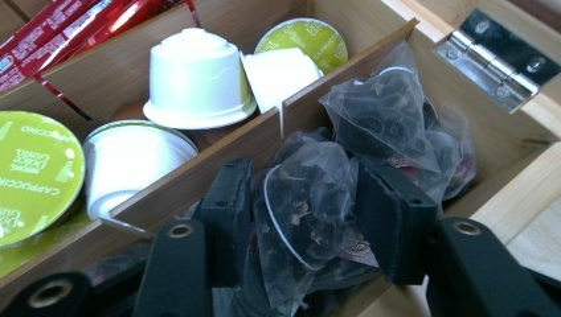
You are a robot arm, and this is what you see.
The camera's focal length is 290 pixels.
**Question:** Let me know whether the cup at (201, 99) exceeds 100 mm in width. Write 1 for yes and 0 for no.
**Answer:** 0

